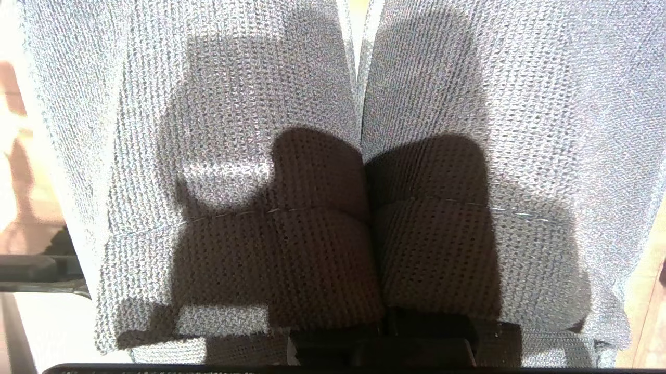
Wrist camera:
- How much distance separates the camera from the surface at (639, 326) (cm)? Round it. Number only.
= 54
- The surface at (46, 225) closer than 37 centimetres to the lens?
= No.
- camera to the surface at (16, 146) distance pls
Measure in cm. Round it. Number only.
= 50
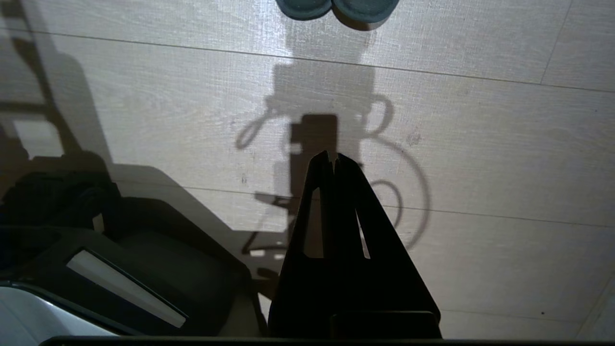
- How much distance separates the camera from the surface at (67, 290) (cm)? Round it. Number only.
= 24
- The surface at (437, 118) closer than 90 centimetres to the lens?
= Yes.
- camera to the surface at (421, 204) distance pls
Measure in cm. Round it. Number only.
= 47
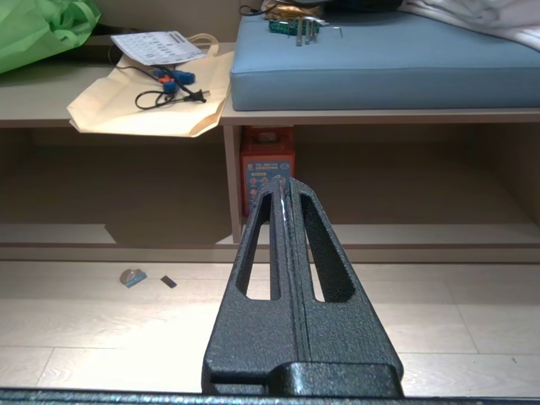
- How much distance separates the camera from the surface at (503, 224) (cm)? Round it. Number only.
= 99
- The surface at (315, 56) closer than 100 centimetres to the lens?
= Yes.
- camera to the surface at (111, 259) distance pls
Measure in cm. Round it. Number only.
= 96
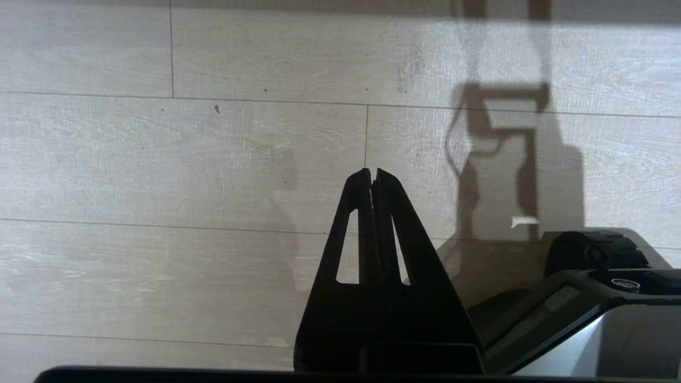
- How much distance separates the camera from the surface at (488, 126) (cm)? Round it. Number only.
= 51
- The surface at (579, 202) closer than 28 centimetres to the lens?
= No.
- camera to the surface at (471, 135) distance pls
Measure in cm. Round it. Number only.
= 51
